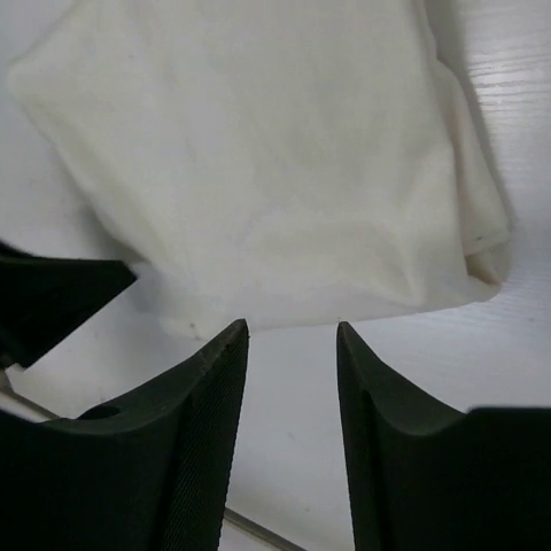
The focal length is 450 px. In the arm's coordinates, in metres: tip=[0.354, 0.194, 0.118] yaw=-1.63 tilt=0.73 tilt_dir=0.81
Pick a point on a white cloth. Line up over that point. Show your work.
White cloth: at (279, 149)
Going straight down, the gripper lands at: (416, 239)
Gap right in the picture ≈ -0.084 m
Gap up in the picture ≈ 0.038 m
Picture right, in the arm's axes = (cos(yaw), sin(yaw)) = (cos(-1.63), sin(-1.63)) = (-0.059, -0.998)
Picture up, in the arm's axes = (-sin(yaw), cos(yaw)) = (0.998, -0.059)
Move = gap right × picture right + gap up × picture up = -0.084 × (-0.059, -0.998) + 0.038 × (0.998, -0.059) = (0.043, 0.082) m
Target = tip + move = (0.354, 0.194) + (0.043, 0.082) = (0.397, 0.276) m
Distance to move = √(0.043² + 0.082²) = 0.093 m
Already lined up (within 0.02 m)? 0.093 ≥ 0.02, so no
